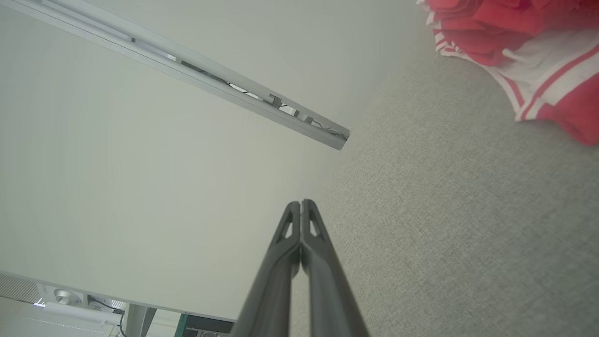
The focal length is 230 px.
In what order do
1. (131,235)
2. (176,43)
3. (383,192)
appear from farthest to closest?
(131,235) > (176,43) > (383,192)

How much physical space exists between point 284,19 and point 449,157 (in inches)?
21.27

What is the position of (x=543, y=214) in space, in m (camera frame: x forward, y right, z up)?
(0.118, 0.130, -0.015)

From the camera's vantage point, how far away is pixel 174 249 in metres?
0.86

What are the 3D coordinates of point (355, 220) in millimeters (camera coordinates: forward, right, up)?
(272, 66, -39)

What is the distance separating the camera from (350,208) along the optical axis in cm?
29.3

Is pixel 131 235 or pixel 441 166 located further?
pixel 131 235

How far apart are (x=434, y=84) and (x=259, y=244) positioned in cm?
77.7

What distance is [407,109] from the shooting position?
0.858ft

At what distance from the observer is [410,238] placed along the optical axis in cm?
19.0

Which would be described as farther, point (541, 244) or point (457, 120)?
point (457, 120)

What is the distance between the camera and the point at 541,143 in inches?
5.06

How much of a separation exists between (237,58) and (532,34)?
593mm

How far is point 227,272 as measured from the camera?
93.6 cm

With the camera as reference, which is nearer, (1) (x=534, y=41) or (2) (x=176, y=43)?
(1) (x=534, y=41)

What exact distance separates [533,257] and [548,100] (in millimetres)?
83

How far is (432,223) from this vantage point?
17.6cm

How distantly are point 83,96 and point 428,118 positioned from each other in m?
0.81

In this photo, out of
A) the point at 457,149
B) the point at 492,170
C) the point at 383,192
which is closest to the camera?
the point at 492,170

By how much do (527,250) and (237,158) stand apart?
67.9 centimetres

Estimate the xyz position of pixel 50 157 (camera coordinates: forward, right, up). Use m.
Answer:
(0.653, -0.740, 0.088)

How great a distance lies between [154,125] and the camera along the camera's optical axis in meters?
0.64

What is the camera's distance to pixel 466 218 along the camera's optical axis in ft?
0.51
